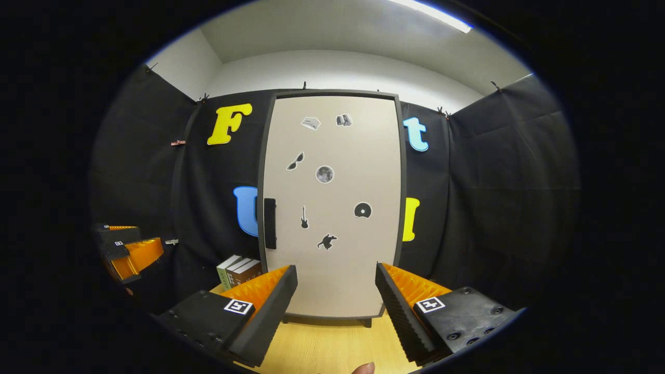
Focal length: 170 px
Input: Which is nearest the camera out of the point at x=459, y=206 and the tall beige cabinet at x=332, y=208?
Output: the tall beige cabinet at x=332, y=208
Input: Which lies at a shorter distance from the camera: the point at x=447, y=173 or the dark vertical handle at x=269, y=223?
Output: the dark vertical handle at x=269, y=223
Input: Determine whether the point at x=242, y=154 is positioned farther from the camera than the point at x=311, y=245. (yes/no)
Output: yes
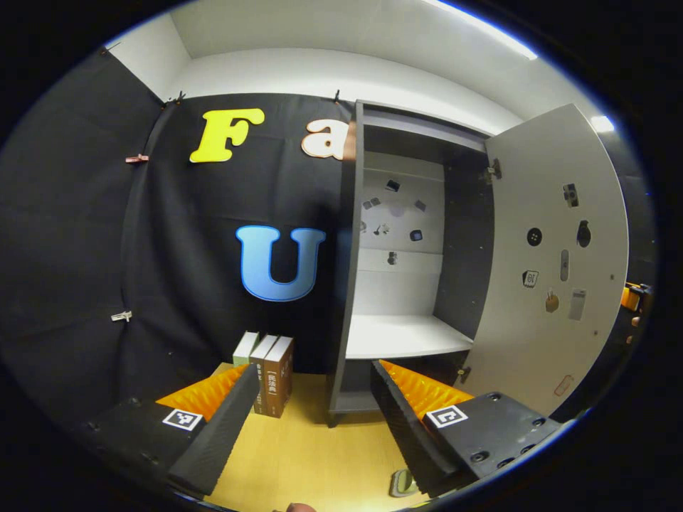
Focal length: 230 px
Input: Which lies at a shorter distance from the camera: the point at x=304, y=398 or the point at x=208, y=270?
Output: the point at x=304, y=398
Input: Determine whether the point at x=413, y=348 is positioned farther from the camera than the point at x=220, y=368. (yes/no)
Output: no
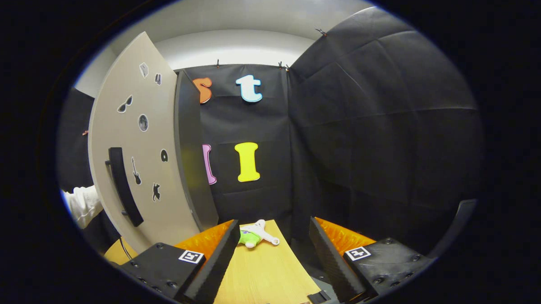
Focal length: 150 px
Input: Which lies at a shorter distance from the camera: the point at x=170, y=167 or the point at x=276, y=190?
Output: the point at x=170, y=167
Input: Determine whether the point at x=273, y=232 is positioned farther from the camera than the point at x=356, y=143. (yes/no)
Output: yes
